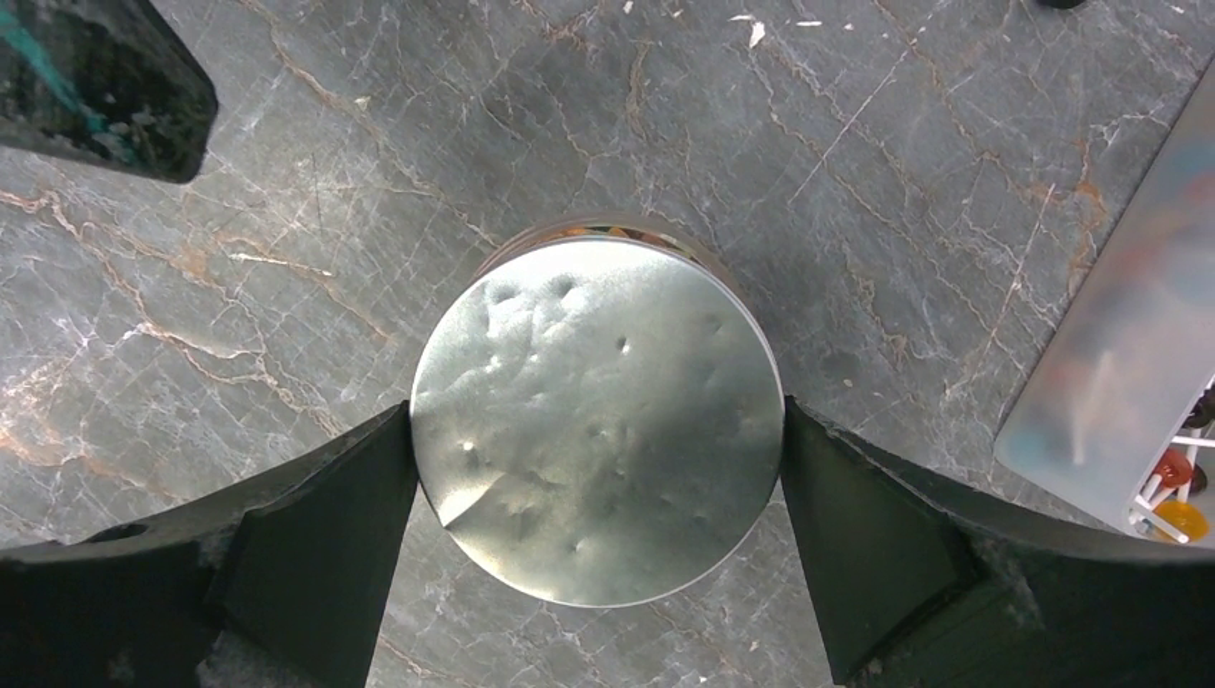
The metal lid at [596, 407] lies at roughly 132 mm from the camera.
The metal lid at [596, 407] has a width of 80 mm.
